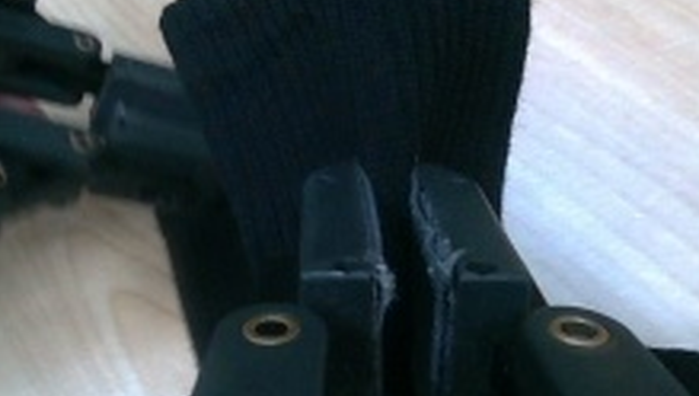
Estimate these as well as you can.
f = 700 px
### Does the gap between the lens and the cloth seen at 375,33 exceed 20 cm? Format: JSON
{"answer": false}

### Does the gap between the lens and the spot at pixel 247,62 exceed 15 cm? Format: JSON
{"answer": false}

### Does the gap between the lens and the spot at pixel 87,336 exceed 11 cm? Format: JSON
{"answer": true}

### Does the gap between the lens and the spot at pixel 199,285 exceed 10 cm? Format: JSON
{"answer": true}

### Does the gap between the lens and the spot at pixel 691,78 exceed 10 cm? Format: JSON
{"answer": true}

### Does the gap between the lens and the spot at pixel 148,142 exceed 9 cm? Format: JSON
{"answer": true}

